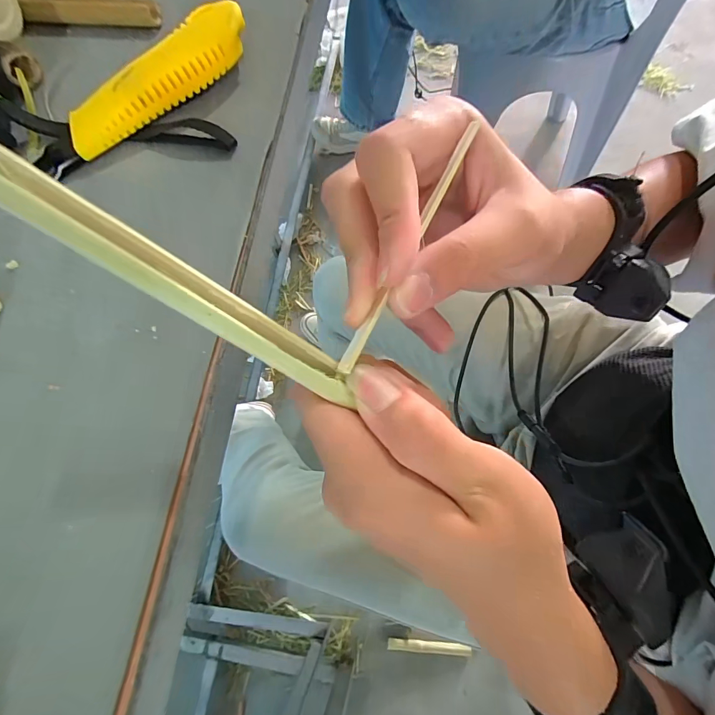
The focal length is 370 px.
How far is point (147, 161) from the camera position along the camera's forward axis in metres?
0.218

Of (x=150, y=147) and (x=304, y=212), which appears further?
(x=304, y=212)

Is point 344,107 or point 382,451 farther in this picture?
point 344,107

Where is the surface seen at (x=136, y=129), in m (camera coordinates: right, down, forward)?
(-0.123, -0.128, 0.217)

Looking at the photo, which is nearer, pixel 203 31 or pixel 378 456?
pixel 378 456

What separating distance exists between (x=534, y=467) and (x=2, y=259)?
1.455 feet

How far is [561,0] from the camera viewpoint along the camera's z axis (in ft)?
1.966

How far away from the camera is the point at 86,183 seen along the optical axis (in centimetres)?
21.6

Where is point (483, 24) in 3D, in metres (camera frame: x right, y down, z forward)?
(0.202, -0.529, 0.591)

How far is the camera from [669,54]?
127.9cm

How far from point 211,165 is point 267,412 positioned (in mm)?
735

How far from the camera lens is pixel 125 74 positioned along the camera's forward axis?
210 millimetres

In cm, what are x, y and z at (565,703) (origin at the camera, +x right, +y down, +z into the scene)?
(8.9, 14.8, 15.3)

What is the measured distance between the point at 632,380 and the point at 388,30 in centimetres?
98.6

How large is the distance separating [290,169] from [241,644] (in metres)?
1.260

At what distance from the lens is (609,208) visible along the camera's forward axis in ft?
0.697

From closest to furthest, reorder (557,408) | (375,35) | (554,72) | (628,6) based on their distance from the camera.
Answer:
(557,408) < (628,6) < (554,72) < (375,35)

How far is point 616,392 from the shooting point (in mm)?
336

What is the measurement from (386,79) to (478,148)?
1.109 metres

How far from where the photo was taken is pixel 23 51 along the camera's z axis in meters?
0.232

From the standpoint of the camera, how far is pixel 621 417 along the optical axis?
313 millimetres

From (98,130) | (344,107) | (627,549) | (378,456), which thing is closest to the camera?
(378,456)

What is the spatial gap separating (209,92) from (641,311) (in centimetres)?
28.0
